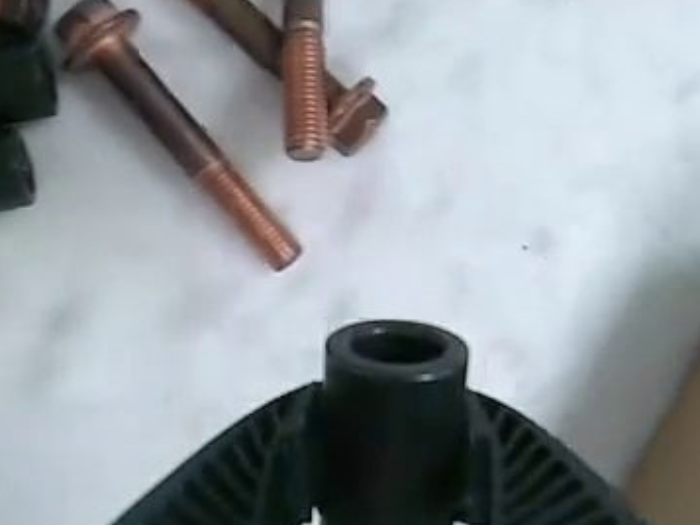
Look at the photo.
Seen from the camera, the smooth cylindrical held sleeve @ (x=395, y=475) lies at a depth of 12 centimetres.
Along the camera's viewing axis, the spot at pixel (x=120, y=36) is 20 centimetres out.
The real-world distance between the smooth cylindrical held sleeve @ (x=395, y=475) and the spot at pixel (x=120, y=36) is approximately 13 centimetres.
By my estimate, the spot at pixel (x=120, y=437) is 21 centimetres from the camera.
